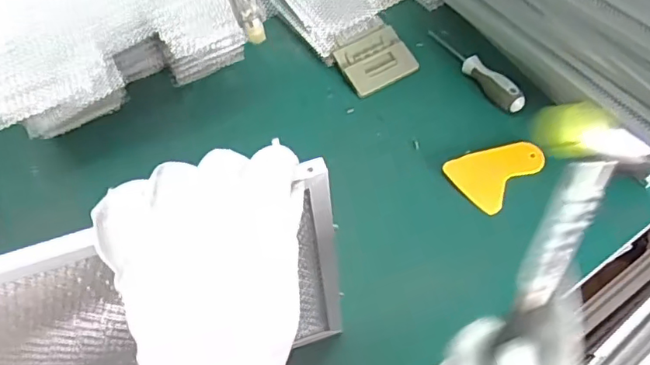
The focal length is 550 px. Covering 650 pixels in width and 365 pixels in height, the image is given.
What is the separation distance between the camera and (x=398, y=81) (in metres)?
0.653

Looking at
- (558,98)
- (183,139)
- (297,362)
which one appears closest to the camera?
(297,362)

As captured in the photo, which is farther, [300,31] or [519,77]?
[300,31]

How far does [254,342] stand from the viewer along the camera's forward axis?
0.885 feet

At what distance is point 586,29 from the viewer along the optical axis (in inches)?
19.52

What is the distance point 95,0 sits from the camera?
23.79 inches

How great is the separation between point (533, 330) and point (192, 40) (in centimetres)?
50.9

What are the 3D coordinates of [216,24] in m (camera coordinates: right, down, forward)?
(-0.128, -0.186, 0.653)

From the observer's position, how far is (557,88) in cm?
57.6

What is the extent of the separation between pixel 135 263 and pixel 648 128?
45.7 centimetres

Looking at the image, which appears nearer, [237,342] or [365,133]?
[237,342]

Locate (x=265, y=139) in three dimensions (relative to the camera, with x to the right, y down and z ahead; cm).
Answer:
(-6.8, -5.0, 63.5)

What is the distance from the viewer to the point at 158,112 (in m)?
0.663

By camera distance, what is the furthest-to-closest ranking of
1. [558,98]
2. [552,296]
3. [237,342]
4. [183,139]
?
[183,139]
[558,98]
[552,296]
[237,342]

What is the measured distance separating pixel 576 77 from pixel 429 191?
7.14 inches

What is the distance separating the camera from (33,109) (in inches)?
19.01

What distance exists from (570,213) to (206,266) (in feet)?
0.663

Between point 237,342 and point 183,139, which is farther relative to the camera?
point 183,139

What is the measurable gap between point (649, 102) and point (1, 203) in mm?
644

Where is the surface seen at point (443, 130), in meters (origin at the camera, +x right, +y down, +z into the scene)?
(0.134, -0.058, 0.623)

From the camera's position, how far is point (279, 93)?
0.660 m

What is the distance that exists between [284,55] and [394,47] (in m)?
0.135

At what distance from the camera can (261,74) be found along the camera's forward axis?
674mm
